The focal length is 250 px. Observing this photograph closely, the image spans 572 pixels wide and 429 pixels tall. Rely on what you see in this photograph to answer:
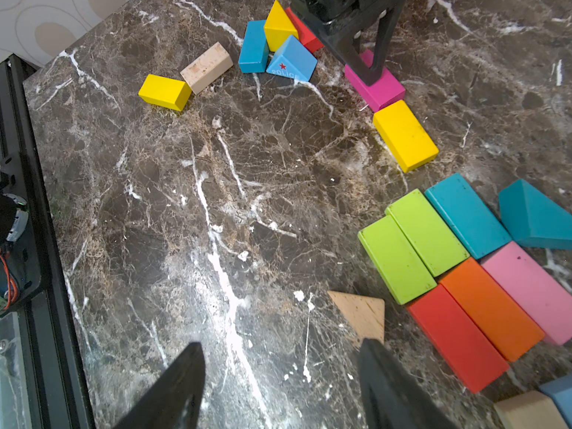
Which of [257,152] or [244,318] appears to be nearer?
[244,318]

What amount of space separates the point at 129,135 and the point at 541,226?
410 millimetres

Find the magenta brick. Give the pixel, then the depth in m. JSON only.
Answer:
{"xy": [385, 92], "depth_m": 0.237}

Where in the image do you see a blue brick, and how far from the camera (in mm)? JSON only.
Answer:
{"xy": [253, 46], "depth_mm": 288}

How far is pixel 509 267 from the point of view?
180 mm

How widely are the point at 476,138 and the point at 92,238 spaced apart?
406 mm

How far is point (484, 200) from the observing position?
0.686ft

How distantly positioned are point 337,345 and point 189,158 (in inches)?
9.22

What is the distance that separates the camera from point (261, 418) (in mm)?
201

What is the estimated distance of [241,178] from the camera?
10.32 inches

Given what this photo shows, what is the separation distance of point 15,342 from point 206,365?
222mm

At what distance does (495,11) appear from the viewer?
0.252 metres

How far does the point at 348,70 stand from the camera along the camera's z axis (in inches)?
10.01

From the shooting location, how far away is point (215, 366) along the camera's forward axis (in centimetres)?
21.8

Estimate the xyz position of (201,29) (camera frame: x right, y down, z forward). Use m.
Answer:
(-0.117, -0.237, 0.337)

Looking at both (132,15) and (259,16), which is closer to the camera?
(259,16)

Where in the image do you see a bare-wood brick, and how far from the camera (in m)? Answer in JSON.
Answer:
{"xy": [206, 68], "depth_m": 0.294}

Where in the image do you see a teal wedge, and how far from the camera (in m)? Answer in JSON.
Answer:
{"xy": [540, 221], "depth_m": 0.171}

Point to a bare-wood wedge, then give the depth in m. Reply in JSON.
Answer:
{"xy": [361, 310], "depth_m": 0.179}

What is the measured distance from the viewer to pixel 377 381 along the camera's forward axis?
8.0 cm

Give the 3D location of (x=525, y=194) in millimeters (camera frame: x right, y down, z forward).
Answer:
(168, -13, 177)

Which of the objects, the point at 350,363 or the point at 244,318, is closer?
the point at 350,363

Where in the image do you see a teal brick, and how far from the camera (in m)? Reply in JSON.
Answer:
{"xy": [467, 214], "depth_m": 0.195}
